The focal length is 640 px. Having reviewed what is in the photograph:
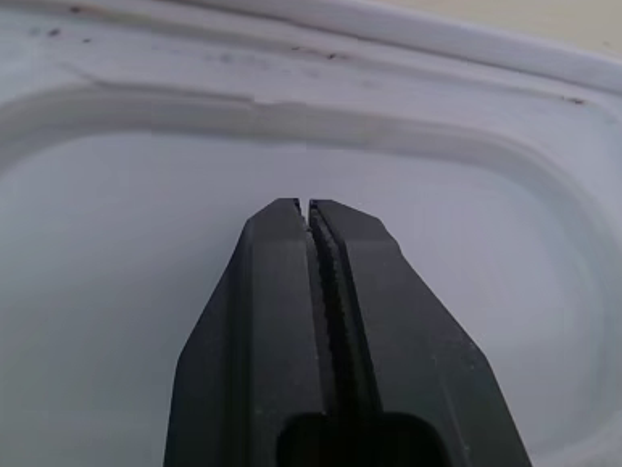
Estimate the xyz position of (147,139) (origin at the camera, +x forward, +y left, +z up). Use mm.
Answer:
(97, 26, 15)

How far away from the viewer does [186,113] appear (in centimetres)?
10.0

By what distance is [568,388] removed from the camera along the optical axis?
119 mm

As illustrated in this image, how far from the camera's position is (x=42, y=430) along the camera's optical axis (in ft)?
0.256

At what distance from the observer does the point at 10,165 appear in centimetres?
8.7

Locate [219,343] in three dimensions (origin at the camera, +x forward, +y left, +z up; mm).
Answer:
(68, 10, -12)

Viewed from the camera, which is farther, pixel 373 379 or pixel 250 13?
pixel 250 13

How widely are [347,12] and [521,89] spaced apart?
4.9 centimetres

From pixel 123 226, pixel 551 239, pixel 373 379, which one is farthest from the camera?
pixel 551 239

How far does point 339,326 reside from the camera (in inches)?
2.74

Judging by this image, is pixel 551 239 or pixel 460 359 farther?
pixel 551 239

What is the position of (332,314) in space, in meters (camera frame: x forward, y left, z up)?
(0.072, -0.002, -0.009)

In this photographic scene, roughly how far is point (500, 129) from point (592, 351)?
0.149ft

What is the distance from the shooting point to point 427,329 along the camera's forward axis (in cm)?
6.9

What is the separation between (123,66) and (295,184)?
0.034 m

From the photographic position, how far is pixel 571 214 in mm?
135

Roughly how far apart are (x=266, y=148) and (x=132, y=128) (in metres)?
0.022

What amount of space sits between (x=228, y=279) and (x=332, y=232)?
1.5 centimetres

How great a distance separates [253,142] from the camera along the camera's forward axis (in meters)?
0.105

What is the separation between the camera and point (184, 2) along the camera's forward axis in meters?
0.105

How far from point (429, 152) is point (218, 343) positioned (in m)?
0.069

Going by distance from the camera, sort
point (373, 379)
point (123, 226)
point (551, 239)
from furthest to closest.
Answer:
point (551, 239) → point (123, 226) → point (373, 379)
